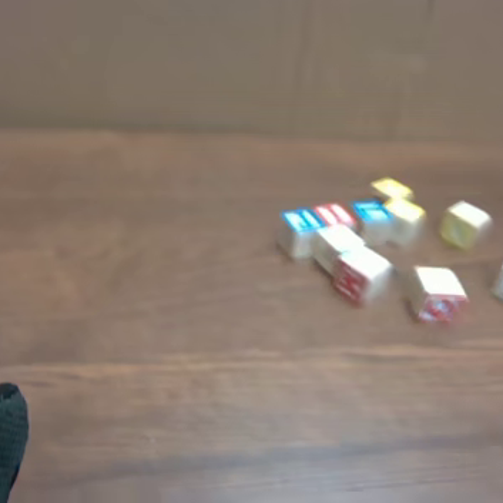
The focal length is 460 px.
State whether the yellow cube seen at (x=391, y=188) appears to the left or right of the gripper in the photo. Right.
Which way does the pale wooden block seen at (x=362, y=272) have to go in the picture to reach the yellow cube seen at (x=391, y=188)? Up or down? Up.
Determine whether the pale wooden block seen at (x=362, y=272) lies to the left or right of the gripper fingers in image coordinates. Right.
Moving 900mm along the pointing direction, do the gripper's fingertips overshoot the yellow cube seen at (x=391, y=188)? Yep.
